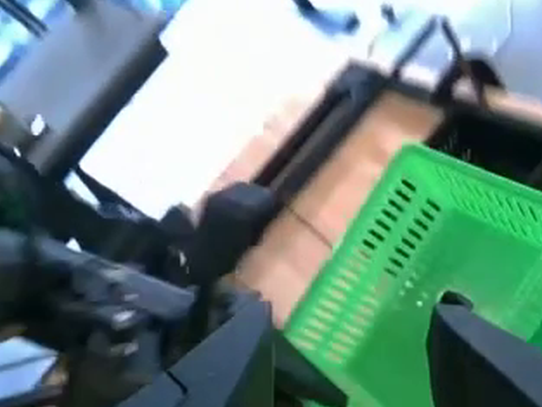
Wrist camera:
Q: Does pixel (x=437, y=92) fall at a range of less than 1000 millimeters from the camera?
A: yes
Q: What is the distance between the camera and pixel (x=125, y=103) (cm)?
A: It's 102.8 centimeters away.
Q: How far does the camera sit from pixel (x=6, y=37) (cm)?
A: About 324.3 centimeters.
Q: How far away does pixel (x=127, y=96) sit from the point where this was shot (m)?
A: Close to 1.024 meters.
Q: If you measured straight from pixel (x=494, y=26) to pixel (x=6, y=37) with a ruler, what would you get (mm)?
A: 2593 millimeters or so.
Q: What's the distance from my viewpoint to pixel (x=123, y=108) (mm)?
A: Approximately 1029 millimeters.
